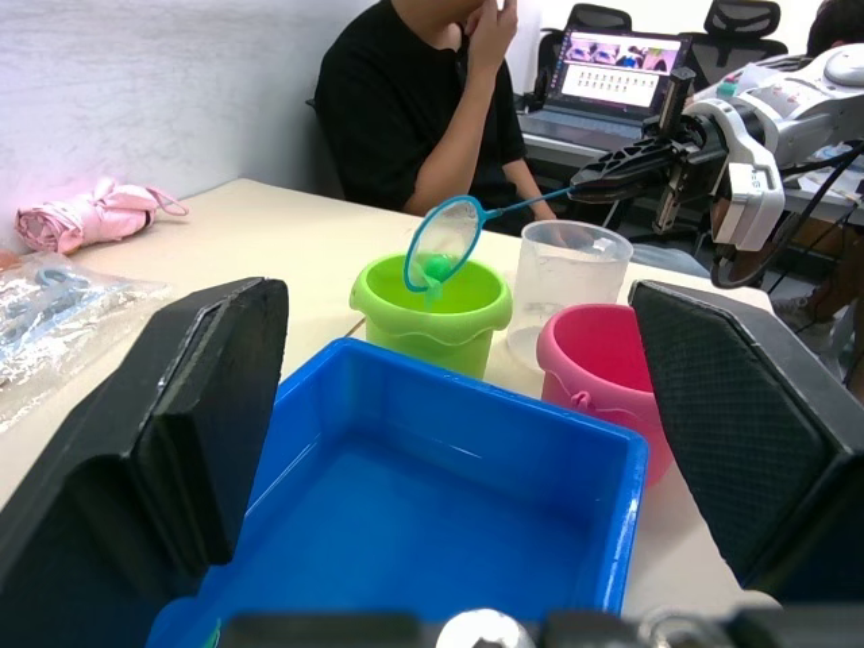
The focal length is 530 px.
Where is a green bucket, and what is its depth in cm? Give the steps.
Pixel: (432, 315)
Edges: (356, 279), (501, 329)
Size in pixels = sqrt((501 - 356)^2 + (329 - 279)^2) = 153 px
Physical size ≈ 11.0 cm
Distance = focal length * physical size / size in pixels = 530 * 11.0 / 153 = 38.1 cm
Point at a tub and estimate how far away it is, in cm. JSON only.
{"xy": [446, 501], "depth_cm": 32.8}
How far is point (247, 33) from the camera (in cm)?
80.0
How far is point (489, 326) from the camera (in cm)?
37.0
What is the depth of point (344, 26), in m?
0.998
